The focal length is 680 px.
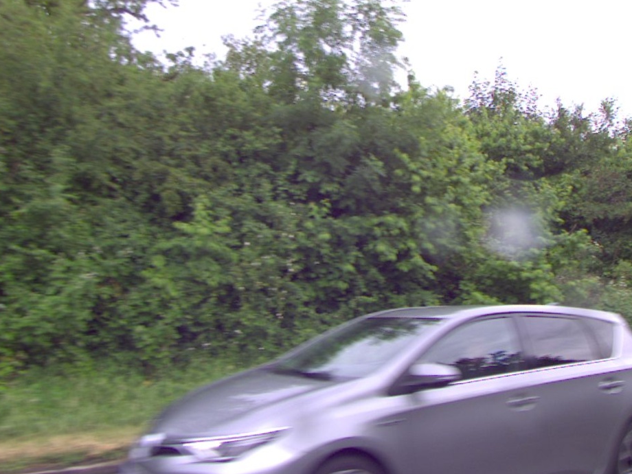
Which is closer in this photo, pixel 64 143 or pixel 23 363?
pixel 23 363

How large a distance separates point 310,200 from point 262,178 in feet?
3.76

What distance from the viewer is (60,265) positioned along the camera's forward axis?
946 cm

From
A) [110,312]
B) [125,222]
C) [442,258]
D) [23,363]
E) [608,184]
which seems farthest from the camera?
[608,184]

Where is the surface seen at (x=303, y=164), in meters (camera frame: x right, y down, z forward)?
(-0.24, -1.29, 12.75)

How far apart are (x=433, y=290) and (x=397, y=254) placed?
1.47m

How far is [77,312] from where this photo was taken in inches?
366

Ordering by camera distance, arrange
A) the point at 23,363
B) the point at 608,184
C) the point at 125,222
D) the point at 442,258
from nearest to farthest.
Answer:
the point at 23,363 → the point at 125,222 → the point at 442,258 → the point at 608,184

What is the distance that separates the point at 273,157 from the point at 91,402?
6172mm

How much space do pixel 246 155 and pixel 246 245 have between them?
6.70 ft

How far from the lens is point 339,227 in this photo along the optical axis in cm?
1193

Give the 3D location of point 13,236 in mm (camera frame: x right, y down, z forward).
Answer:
(-4438, -2, 9928)

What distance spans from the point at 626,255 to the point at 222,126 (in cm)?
1152

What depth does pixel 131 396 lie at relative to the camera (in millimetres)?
9141

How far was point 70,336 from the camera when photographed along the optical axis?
984cm

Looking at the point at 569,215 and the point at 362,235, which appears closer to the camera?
the point at 362,235

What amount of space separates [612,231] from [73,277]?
1495 cm

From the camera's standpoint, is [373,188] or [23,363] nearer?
[23,363]

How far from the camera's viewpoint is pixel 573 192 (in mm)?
20433

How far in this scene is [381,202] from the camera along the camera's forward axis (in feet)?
42.5

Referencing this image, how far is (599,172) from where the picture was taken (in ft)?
63.3

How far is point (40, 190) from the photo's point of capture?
10.2 metres

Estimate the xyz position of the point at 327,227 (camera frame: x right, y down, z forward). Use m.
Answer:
(0.20, -0.16, 12.35)
